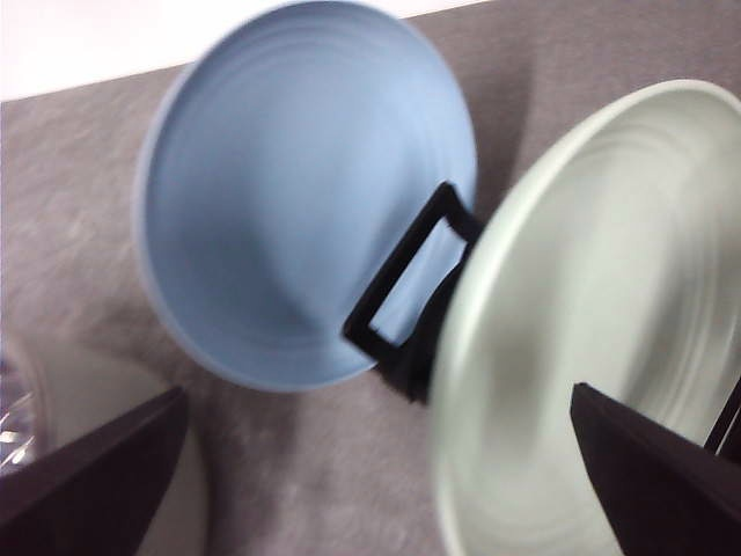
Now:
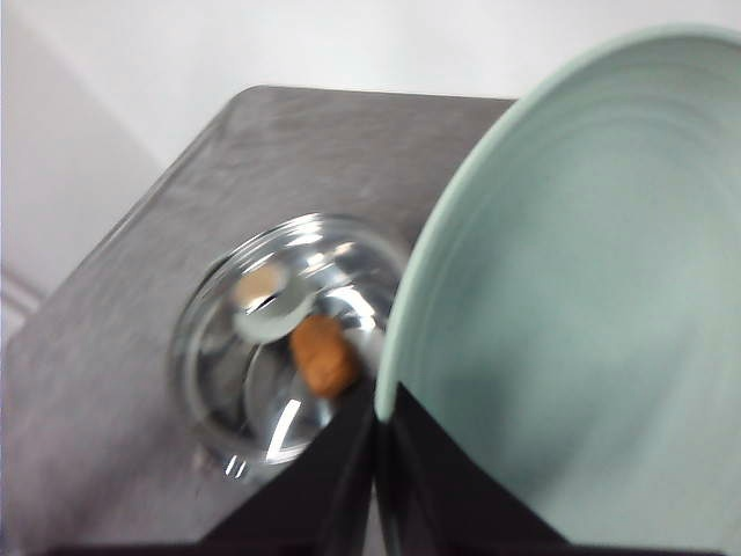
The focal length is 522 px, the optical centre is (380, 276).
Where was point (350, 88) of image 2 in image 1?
[40, 95]
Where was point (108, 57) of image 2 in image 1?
out of view
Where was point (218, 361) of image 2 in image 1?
out of view
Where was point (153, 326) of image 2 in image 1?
out of view
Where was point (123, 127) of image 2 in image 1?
out of view
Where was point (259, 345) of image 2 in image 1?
out of view
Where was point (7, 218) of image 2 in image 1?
out of view
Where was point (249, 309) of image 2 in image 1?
out of view
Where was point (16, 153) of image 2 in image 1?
out of view
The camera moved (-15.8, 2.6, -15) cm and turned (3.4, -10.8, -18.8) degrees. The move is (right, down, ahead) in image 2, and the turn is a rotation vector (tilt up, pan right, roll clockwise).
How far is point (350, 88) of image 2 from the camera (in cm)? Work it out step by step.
Same point in image 1: (40, 95)
Lens distortion: small
With the camera's turn undone = (40, 95) rotated by (-3.4, 10.8, 18.8) degrees = (231, 68)
Parallax in x = 231 - 350 = -119 px
Pixels from centre = 231 - 380 = -149 px
Depth = (focal length * move right - pixels from centre * move ahead) / parallax = (522 * (-15.8) - (-149) * (-15)) / (-119) = (-8247.6 - 2235) / (-119) = -10482.6 / (-119) = 88.1 cm
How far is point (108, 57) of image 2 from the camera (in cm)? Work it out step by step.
Same point in image 1: out of view, so can't triangulate
Estimated depth: about 123.3 cm
